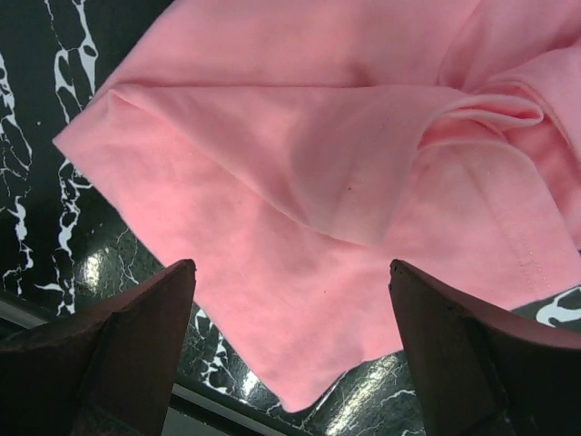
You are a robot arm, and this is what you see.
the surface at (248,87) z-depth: 6.4 inches
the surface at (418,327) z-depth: 4.5 inches
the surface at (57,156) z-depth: 8.3 inches
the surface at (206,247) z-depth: 7.9 inches
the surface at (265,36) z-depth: 6.1 inches
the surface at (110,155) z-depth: 7.4 inches
